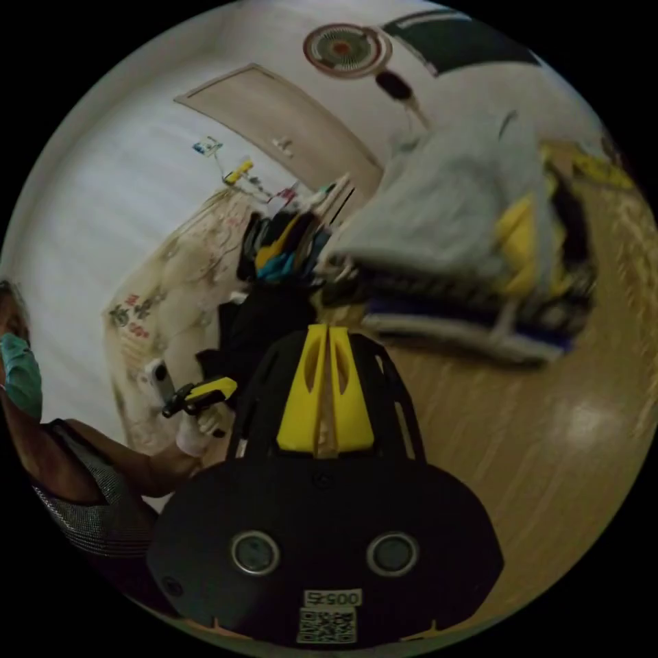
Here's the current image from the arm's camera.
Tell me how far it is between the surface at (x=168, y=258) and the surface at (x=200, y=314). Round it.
41 cm.
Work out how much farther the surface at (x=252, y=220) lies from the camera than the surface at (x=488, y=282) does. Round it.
61 cm.
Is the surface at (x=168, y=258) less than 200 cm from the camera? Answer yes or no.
Yes.
